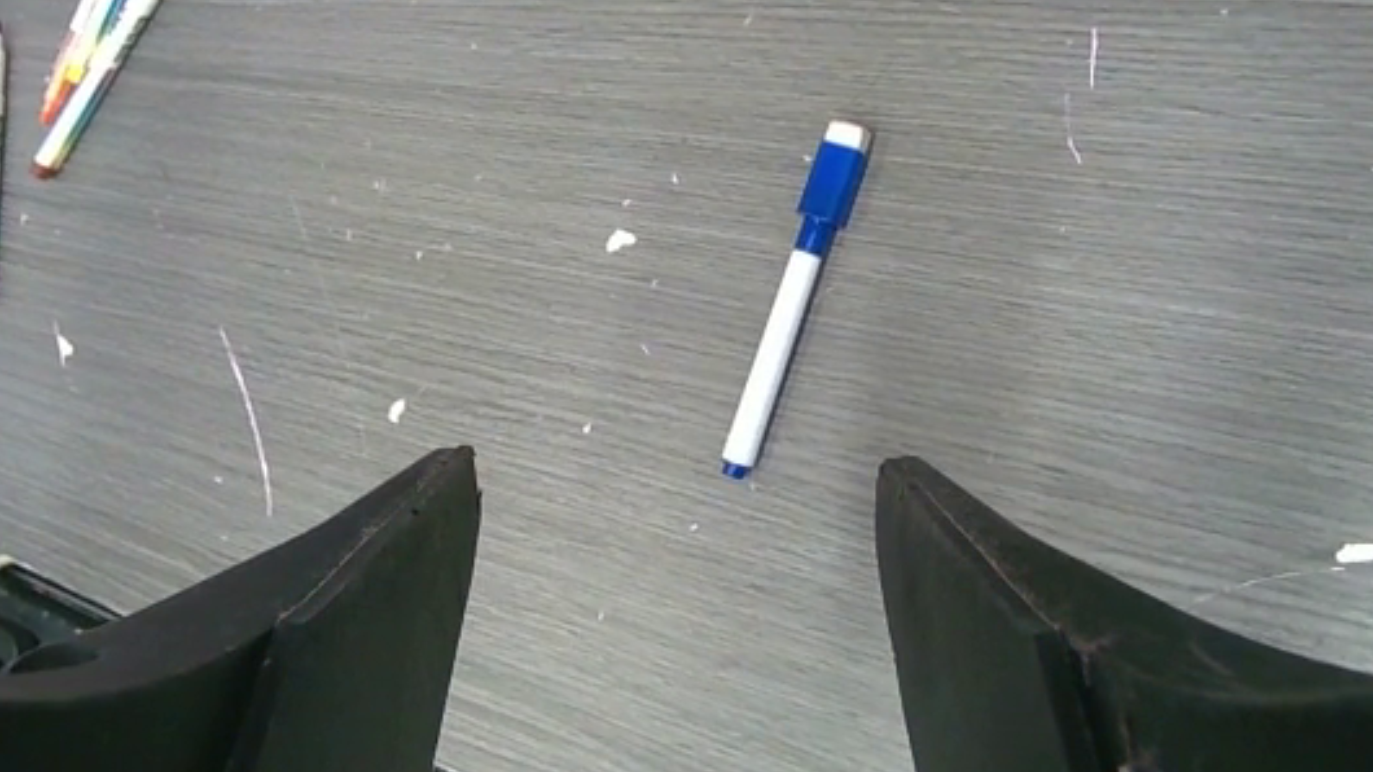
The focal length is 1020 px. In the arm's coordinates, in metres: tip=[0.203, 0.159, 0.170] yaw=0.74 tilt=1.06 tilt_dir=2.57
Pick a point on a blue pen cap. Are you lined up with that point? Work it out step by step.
Blue pen cap: pixel (843, 156)
Where the gripper would land if lowered straight down: (909, 476)
Error right in the picture ~ -0.013 m
Error up in the picture ~ 0.094 m
Picture right, in the arm's axes = (cos(yaw), sin(yaw)) = (cos(0.74), sin(0.74)) = (0.738, 0.674)
Picture up, in the arm's axes = (-sin(yaw), cos(yaw)) = (-0.674, 0.738)
Move = error right * picture right + error up * picture up = -0.013 * (0.738, 0.674) + 0.094 * (-0.674, 0.738) = (-0.073, 0.061) m
Goal = tip + move = (0.203, 0.159) + (-0.073, 0.061) = (0.130, 0.220) m
Distance to move = sqrt((-0.073)**2 + 0.061**2) = 0.095 m
Lined up (within 0.02 m)? 0.095 >= 0.02, so no
